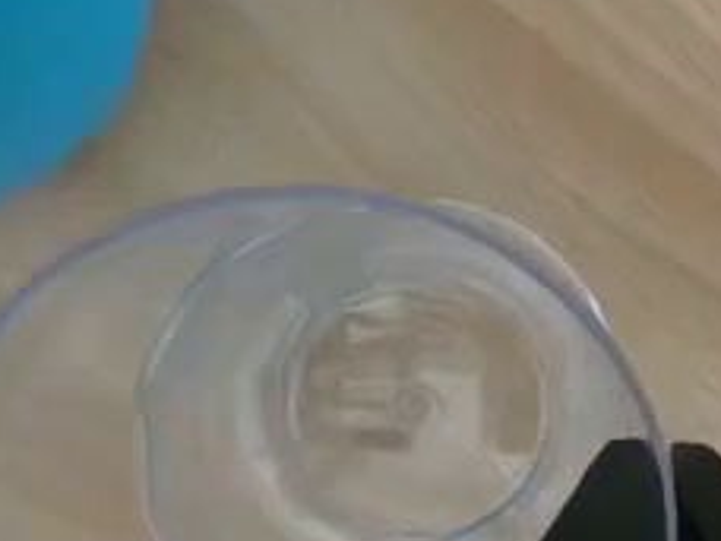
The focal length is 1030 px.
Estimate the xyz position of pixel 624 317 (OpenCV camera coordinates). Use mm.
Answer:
(61, 11, 232)

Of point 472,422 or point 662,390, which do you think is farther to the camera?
point 662,390

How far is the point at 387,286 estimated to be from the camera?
0.208m

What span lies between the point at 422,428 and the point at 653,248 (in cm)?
6.9

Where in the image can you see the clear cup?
(289, 460)

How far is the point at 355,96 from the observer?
0.766 feet

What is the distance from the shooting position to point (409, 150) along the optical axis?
23.4 cm

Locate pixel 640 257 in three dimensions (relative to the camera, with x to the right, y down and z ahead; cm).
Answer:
(6.4, -0.3, 23.0)

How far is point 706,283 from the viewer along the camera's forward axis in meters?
0.228

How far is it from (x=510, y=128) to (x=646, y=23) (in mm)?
38

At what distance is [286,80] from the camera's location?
235 mm

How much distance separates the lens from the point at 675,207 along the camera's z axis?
0.227m

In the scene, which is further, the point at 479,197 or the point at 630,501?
the point at 479,197

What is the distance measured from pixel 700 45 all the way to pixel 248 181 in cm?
10.5

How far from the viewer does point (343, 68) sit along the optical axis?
0.765 feet

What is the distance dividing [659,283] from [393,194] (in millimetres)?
64

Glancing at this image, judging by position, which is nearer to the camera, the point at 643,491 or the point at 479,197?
the point at 643,491

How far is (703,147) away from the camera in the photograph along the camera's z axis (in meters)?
0.223
